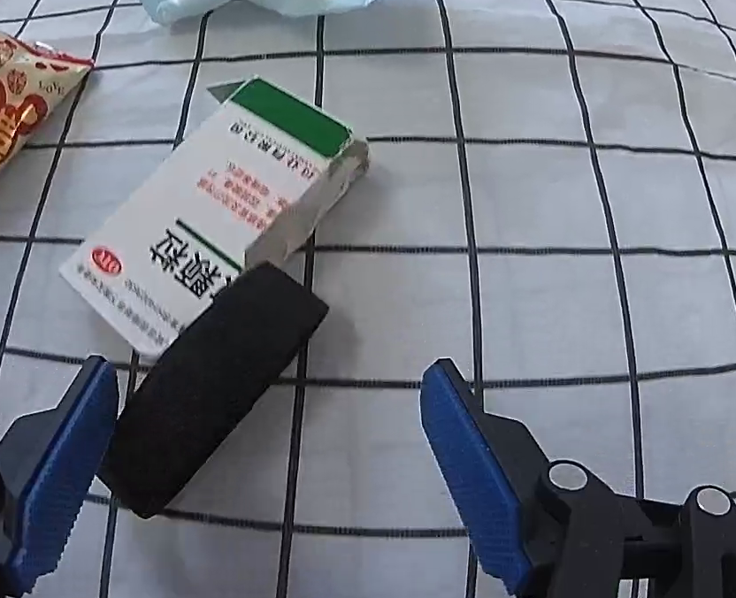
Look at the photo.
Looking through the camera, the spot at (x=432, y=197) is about 0.161 metres away.
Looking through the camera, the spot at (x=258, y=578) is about 0.122 metres away.
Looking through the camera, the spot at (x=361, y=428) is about 0.138 metres away.
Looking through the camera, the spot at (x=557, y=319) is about 0.148 metres away.
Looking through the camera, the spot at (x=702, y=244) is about 0.157 metres away.
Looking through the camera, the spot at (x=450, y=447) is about 0.105 metres away.
